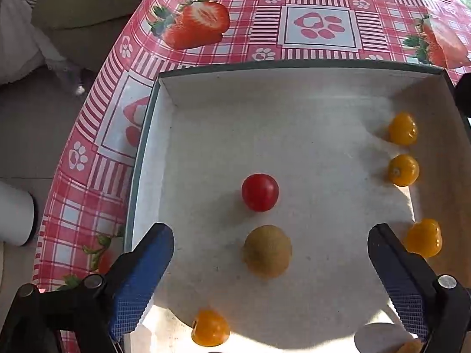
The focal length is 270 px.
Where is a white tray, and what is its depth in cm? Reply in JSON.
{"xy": [310, 124], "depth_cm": 18.1}
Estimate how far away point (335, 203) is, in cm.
15.6
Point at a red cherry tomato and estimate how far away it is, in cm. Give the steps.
Pixel: (259, 189)
Edges: (260, 173), (260, 211)
Span in pixels = 211 − 173 = 38 px
Actual span ≈ 2.1 cm
Depth = focal length × actual span / span in pixels = 270 × 2.1 / 38 = 14.9 cm
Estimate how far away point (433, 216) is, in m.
0.147
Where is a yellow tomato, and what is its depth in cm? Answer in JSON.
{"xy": [423, 240], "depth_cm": 12.4}
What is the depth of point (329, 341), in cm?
12.0
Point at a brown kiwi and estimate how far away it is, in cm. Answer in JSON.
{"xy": [266, 252], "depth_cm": 12.4}
